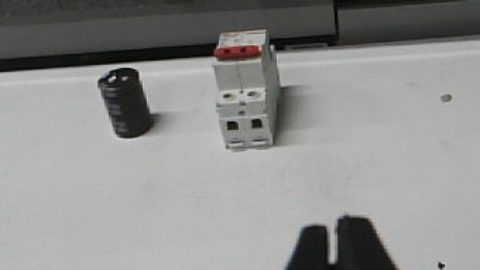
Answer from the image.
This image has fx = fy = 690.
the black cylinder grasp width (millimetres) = 29
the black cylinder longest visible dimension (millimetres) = 53
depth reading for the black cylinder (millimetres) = 515
